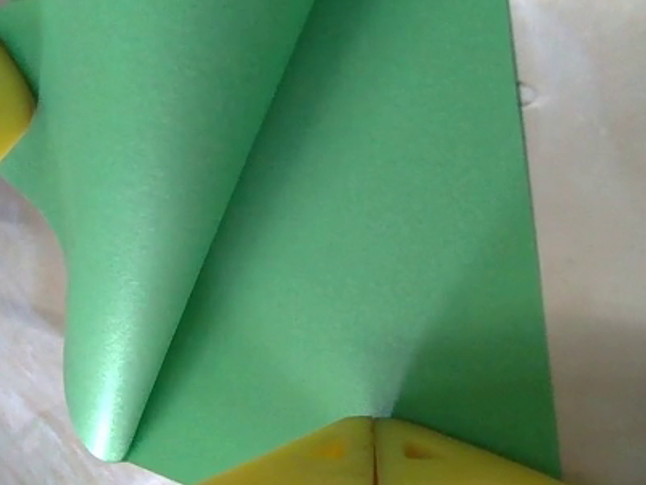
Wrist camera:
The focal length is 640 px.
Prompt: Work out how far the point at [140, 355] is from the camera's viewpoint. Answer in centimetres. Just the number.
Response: 11

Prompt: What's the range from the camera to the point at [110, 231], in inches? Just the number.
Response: 3

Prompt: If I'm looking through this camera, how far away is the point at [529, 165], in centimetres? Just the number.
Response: 6

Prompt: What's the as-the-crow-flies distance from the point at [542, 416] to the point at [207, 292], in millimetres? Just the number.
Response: 57

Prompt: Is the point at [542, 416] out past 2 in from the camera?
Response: yep

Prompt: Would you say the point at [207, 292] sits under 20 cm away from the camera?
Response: yep

